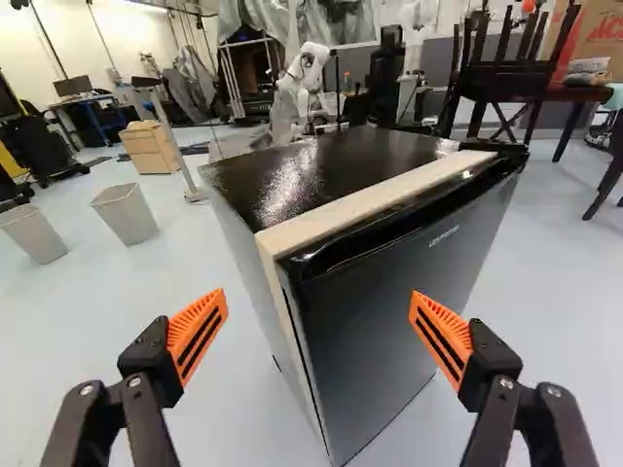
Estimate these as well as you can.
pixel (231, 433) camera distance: 749 millimetres
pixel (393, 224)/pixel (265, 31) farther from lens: pixel (265, 31)
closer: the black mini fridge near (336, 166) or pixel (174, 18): the black mini fridge near (336, 166)
